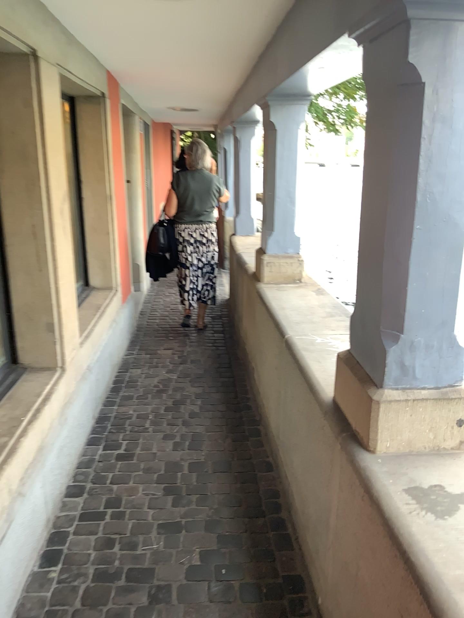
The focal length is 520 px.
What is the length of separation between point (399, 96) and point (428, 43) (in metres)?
0.12

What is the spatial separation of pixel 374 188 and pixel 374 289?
26 cm

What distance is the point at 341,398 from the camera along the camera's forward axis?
1.58 metres

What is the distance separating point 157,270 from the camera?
178 inches

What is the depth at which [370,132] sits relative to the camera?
1300mm

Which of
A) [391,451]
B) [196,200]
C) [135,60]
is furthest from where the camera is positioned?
[196,200]

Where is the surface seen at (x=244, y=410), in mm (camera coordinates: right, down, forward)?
(80, 660, 3143)

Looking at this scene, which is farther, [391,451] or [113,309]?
[113,309]

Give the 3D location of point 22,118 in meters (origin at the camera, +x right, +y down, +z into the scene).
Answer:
(-0.87, -0.76, 2.13)

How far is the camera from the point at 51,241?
231 cm

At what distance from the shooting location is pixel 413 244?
1.27 meters

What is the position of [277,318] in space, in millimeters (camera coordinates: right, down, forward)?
(234, 82, 2574)

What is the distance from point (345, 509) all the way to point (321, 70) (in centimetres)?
159

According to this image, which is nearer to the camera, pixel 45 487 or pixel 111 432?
pixel 45 487

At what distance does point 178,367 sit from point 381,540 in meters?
2.73

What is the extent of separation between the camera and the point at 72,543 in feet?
6.61

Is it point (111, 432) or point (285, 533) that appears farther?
point (111, 432)

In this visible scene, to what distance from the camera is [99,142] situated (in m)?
3.76

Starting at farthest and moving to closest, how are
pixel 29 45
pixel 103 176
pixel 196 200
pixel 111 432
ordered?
pixel 196 200 → pixel 103 176 → pixel 111 432 → pixel 29 45

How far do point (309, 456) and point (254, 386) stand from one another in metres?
1.24

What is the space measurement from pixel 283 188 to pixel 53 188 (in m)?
1.39

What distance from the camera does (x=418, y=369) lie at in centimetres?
136

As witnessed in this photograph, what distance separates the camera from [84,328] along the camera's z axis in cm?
318
